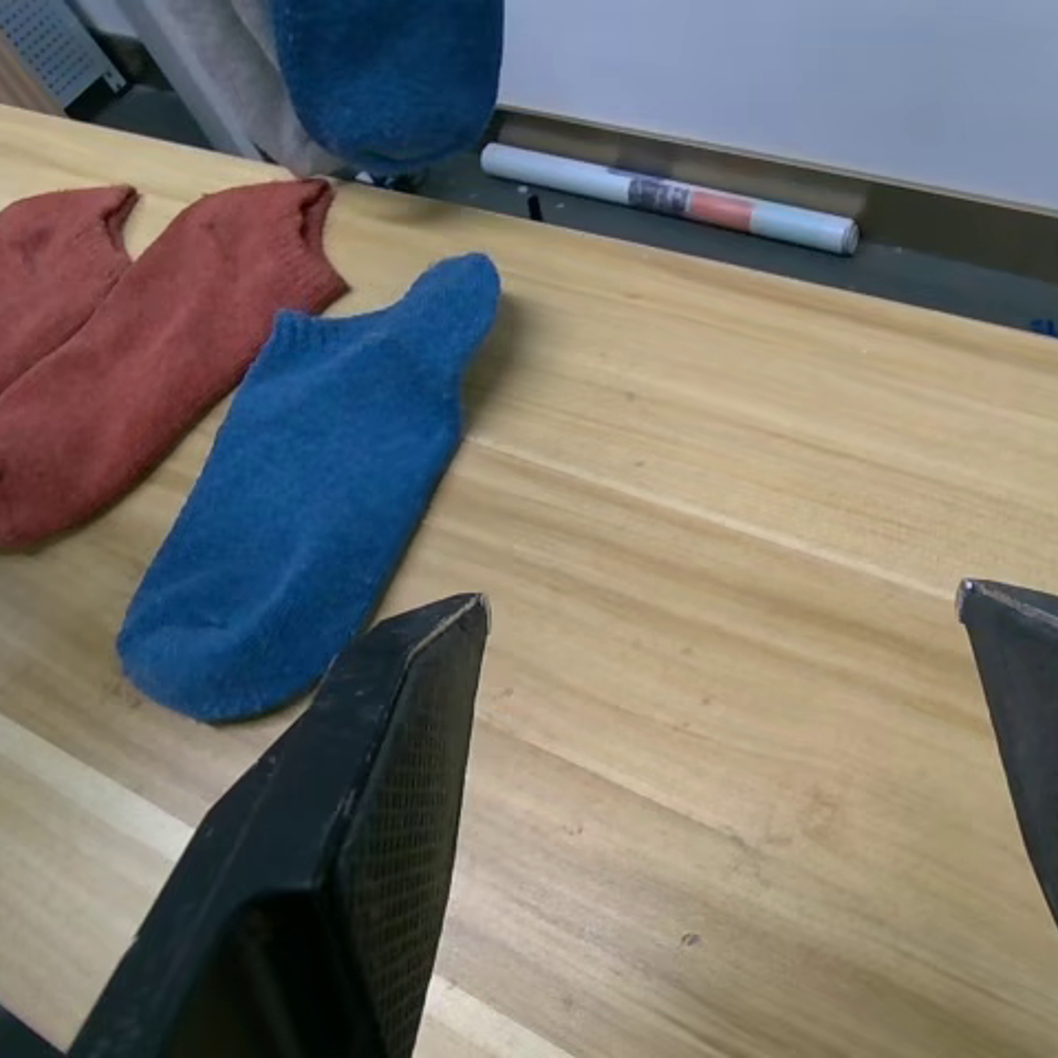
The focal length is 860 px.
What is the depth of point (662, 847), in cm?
20.9
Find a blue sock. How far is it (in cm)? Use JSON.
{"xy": [270, 571], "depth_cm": 26.4}
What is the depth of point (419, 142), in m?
0.33
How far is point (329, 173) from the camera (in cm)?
38.7
